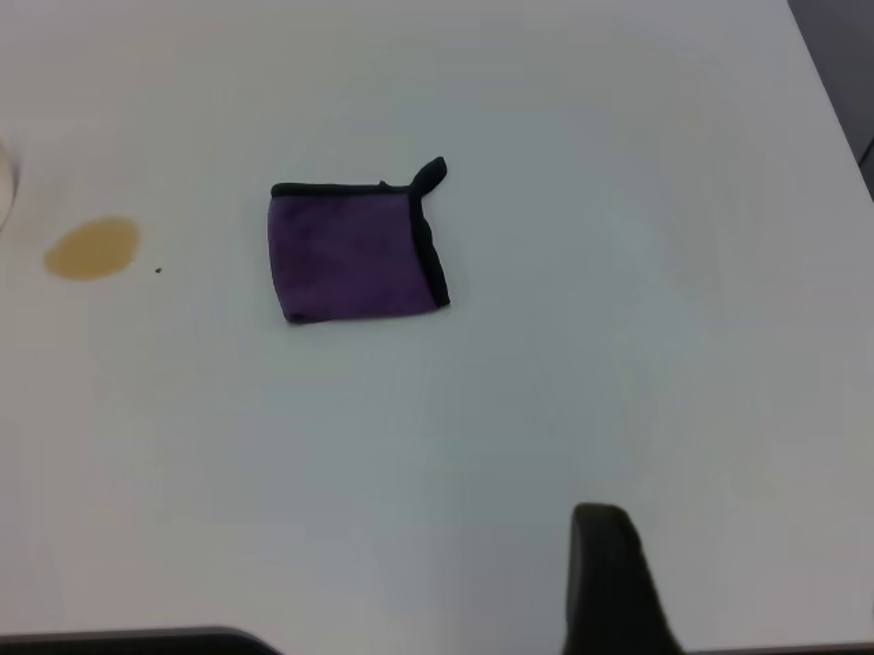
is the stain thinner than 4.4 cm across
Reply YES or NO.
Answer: NO
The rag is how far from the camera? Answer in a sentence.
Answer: Looking through the camera, the rag is about 57.9 cm away.
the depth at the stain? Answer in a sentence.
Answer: Measured from the camera, the stain is 59.5 cm away.
